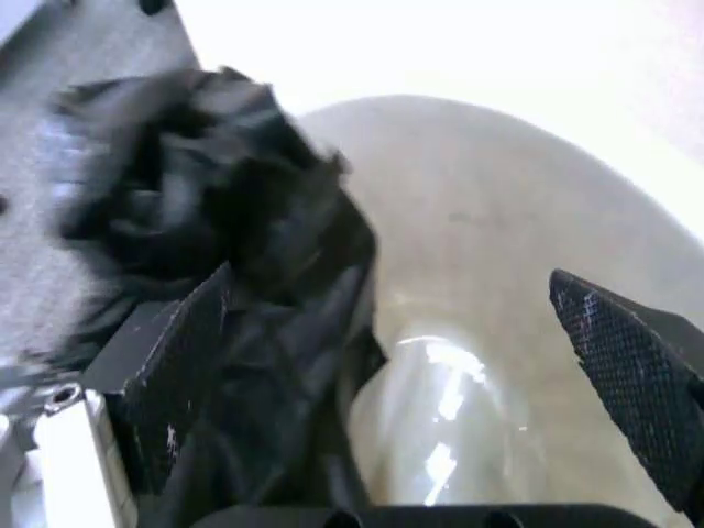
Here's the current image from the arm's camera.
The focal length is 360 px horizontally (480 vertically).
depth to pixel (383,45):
46 cm
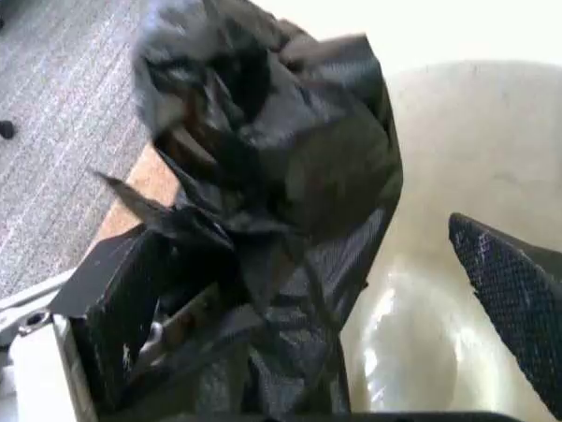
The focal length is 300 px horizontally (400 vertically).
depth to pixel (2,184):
62 cm
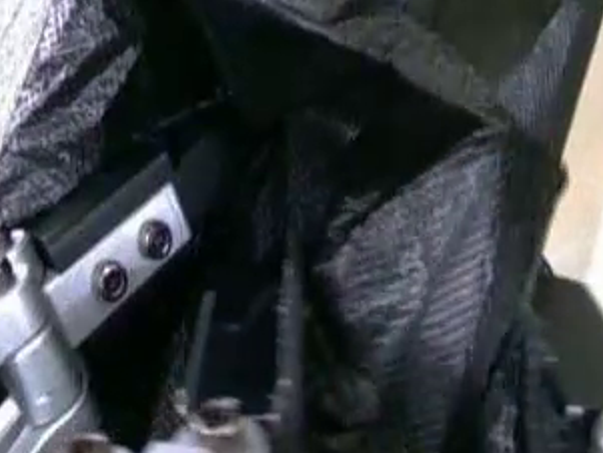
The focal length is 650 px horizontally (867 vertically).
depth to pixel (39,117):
12 cm
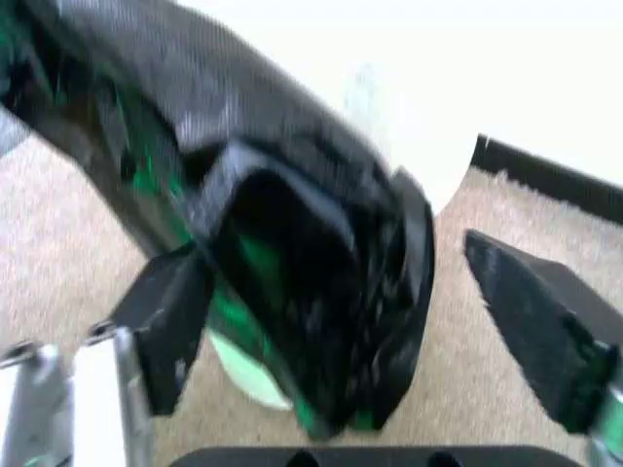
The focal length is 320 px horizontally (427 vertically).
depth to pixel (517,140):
55 cm
